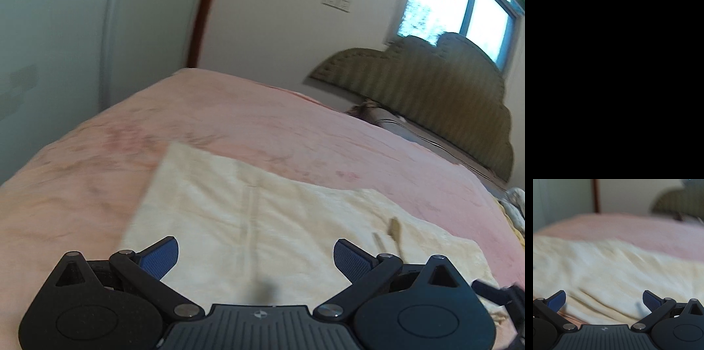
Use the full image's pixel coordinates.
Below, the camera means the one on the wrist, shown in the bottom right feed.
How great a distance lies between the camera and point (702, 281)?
20.2 centimetres

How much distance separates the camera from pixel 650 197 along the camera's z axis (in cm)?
129.2

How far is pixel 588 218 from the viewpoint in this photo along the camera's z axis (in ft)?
2.234

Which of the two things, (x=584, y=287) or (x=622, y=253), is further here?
(x=622, y=253)

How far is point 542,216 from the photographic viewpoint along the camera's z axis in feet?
2.799

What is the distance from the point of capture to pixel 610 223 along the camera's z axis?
1.881 ft

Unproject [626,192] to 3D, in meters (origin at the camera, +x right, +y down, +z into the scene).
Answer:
(0.121, -0.925, 1.366)

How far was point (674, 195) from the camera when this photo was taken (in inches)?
44.59

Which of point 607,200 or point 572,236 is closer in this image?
point 572,236

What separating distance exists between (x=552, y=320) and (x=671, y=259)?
0.253m

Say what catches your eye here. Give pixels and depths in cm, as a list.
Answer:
- pants (613, 271): 23.3 cm

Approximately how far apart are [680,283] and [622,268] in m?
0.118

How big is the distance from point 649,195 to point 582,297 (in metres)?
1.487

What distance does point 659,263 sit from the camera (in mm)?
237

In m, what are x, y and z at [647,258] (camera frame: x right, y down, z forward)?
(0.061, -0.012, 0.246)

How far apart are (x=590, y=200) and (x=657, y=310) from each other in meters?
1.738

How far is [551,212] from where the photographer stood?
94.7cm

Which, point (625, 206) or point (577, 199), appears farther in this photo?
point (625, 206)
